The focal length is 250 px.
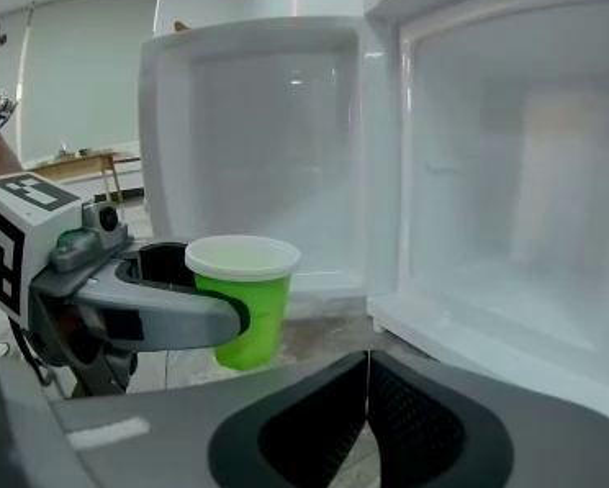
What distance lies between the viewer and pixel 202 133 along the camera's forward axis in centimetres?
28.7

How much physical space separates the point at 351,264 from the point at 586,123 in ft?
1.126

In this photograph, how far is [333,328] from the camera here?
0.326 metres

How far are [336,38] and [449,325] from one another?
0.337 meters

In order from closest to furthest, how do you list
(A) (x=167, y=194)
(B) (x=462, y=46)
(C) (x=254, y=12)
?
(B) (x=462, y=46)
(C) (x=254, y=12)
(A) (x=167, y=194)

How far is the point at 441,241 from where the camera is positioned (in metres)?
0.286

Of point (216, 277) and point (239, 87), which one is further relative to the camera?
point (239, 87)

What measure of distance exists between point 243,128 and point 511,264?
0.392 m

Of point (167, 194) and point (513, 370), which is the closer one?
point (513, 370)

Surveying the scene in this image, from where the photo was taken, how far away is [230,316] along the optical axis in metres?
0.123

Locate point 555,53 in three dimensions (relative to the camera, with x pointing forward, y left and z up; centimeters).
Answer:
(13.1, -25.0, 20.6)

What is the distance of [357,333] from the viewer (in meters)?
0.307

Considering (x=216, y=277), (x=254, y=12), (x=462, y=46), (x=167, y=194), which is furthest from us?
(x=167, y=194)

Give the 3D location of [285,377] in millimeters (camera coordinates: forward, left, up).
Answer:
(82, 8, -46)

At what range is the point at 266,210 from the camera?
1.016 feet

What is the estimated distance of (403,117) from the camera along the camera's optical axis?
0.230 meters

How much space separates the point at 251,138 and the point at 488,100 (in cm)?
32.4

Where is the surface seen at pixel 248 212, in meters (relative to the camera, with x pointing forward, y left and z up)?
(0.312, 0.070, 0.039)

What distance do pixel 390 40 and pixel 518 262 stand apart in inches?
13.05

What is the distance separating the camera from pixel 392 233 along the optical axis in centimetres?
27.2

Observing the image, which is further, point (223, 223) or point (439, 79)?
point (223, 223)

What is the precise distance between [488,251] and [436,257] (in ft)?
0.333

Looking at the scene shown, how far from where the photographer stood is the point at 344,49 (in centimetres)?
23.4
